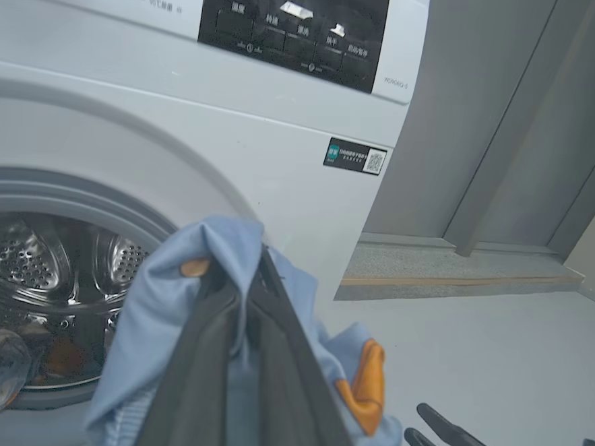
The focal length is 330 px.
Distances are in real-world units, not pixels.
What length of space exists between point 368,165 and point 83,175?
10.11 inches

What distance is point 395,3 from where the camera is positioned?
0.319 meters

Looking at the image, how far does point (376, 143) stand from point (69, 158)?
0.895 ft

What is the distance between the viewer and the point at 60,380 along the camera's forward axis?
0.391m

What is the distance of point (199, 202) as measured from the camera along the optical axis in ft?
0.875

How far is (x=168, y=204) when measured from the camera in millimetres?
251

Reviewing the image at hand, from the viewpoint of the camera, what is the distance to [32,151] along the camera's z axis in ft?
0.632

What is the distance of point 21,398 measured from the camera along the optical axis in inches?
14.27

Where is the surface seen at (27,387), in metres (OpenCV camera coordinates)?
(-0.337, 0.209, 0.369)

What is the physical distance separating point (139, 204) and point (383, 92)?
0.825ft

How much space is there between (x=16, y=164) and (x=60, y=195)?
3.3 centimetres

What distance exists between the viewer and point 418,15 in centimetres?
33.8

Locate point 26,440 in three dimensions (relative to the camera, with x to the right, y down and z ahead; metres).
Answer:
(-0.312, 0.255, 0.339)

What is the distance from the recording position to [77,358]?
0.421 m
